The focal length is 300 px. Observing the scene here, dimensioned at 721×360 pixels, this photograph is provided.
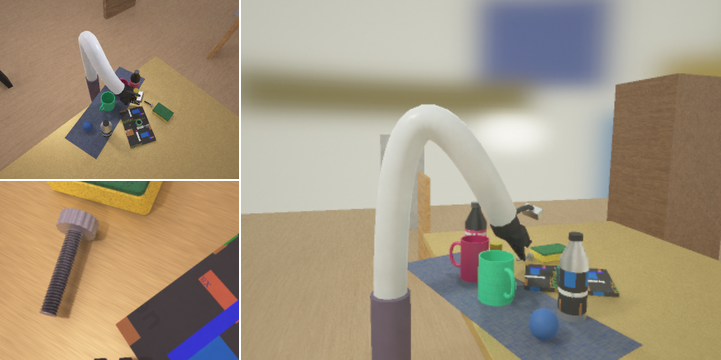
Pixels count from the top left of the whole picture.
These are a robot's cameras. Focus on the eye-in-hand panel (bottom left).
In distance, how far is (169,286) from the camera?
155 mm

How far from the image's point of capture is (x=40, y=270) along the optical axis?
0.189 metres

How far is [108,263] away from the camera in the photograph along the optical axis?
0.181m

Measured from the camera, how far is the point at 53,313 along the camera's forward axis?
6.45 inches

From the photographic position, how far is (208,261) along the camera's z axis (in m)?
0.155

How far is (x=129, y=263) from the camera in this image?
0.178 m

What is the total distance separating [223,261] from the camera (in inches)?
6.04

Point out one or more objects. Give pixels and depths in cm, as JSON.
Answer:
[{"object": "bolt", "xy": [75, 231], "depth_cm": 17.4}]
